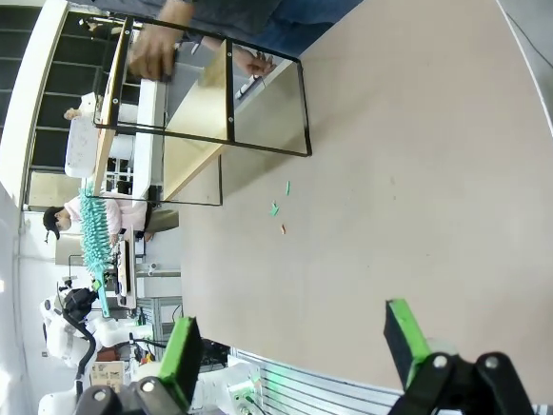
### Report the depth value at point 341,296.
518 millimeters.

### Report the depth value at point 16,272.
4570 millimeters.

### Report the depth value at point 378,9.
466 millimeters.

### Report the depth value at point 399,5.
430 millimeters.

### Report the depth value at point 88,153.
665 millimeters.

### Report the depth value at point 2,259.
3793 millimeters.

